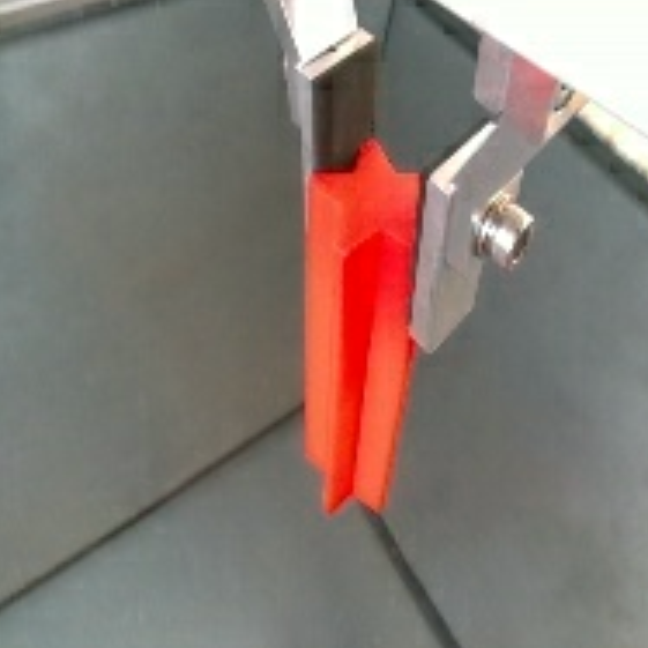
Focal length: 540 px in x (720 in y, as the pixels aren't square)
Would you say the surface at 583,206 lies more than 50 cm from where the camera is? No.
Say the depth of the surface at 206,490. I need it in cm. It's roughly 35.4 cm from the lens.
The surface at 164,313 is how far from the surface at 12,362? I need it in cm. Around 8.4 cm.
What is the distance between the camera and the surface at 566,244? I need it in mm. 298 mm or so.
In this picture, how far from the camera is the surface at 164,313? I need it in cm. Depth: 33.9 cm.
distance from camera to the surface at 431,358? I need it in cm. Close to 33.3 cm.
